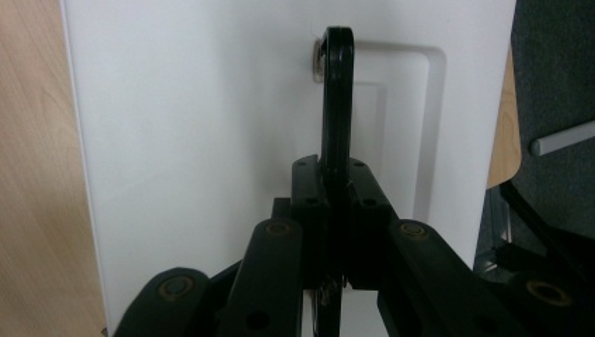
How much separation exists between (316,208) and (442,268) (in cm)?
3.2

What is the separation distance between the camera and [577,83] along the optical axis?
121.2 cm

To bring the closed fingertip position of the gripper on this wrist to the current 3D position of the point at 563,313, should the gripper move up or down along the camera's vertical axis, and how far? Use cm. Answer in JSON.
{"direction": "down", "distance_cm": 1.9}

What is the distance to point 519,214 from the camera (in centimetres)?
114.7

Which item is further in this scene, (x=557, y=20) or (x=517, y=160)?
(x=557, y=20)

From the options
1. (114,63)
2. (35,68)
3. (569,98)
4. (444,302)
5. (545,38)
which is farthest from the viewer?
(569,98)

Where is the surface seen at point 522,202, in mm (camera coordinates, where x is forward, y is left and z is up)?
(1141, -851, -131)

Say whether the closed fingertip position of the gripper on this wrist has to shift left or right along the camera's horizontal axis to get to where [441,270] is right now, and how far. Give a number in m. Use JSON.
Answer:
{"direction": "right", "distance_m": 0.020}

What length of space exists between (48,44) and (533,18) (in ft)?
4.68

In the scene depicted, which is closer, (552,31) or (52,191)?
(52,191)

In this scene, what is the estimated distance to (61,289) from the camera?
0.868 feet

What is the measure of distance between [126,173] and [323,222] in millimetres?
169

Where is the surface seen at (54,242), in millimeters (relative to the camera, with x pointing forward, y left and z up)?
(257, 206, -63)

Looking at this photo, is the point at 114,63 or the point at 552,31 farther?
the point at 552,31

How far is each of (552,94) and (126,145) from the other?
4.951 feet

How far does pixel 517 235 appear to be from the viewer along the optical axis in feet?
4.13

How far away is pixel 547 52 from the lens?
114.1 centimetres

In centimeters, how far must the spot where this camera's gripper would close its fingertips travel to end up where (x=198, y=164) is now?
11.9

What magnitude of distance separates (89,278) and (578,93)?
167.8 centimetres

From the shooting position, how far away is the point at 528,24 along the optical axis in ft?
3.58

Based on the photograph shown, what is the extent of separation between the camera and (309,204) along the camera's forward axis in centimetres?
8.0

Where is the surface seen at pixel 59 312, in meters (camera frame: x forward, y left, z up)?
(0.267, 0.209, -0.127)

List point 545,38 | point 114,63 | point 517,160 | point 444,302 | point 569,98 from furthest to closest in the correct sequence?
point 569,98
point 545,38
point 517,160
point 114,63
point 444,302

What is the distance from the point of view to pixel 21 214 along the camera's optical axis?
24.7 cm

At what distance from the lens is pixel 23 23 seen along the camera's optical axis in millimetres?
226

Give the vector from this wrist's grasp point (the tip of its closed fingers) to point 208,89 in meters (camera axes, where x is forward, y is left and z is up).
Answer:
(0.080, 0.065, 0.056)

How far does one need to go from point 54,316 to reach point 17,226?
8.6 cm
